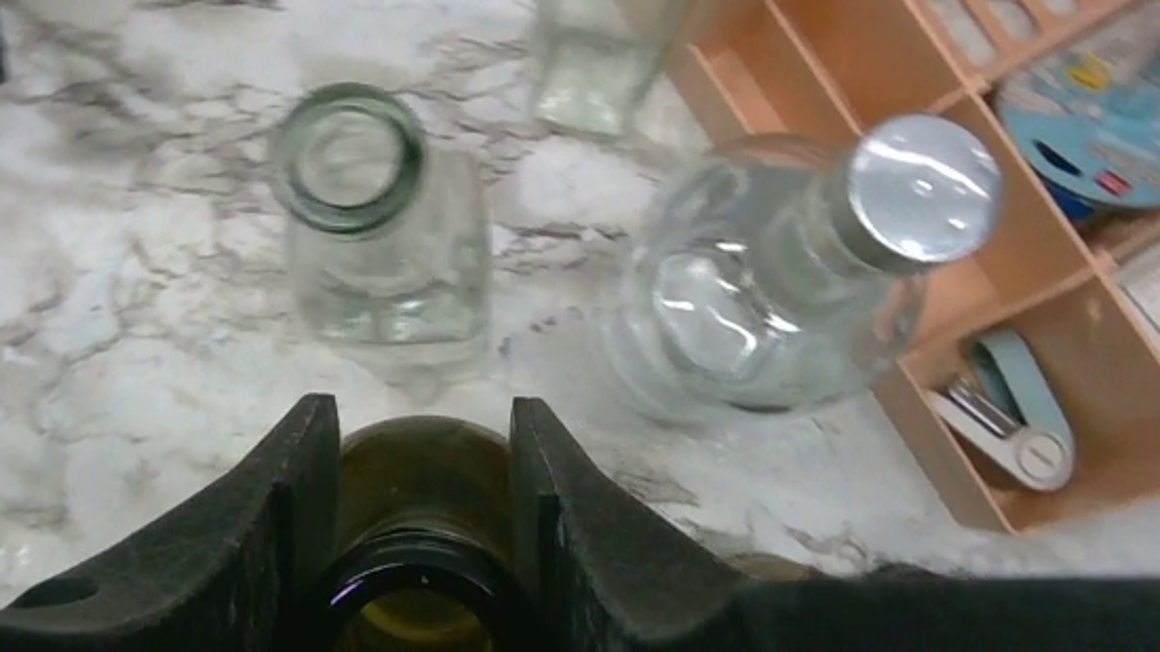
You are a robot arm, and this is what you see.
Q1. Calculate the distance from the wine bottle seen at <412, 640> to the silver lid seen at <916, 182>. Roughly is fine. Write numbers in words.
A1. Fifteen centimetres.

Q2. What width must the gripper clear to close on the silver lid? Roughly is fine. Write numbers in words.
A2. Four centimetres.

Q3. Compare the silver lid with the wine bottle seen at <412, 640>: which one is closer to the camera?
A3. The wine bottle.

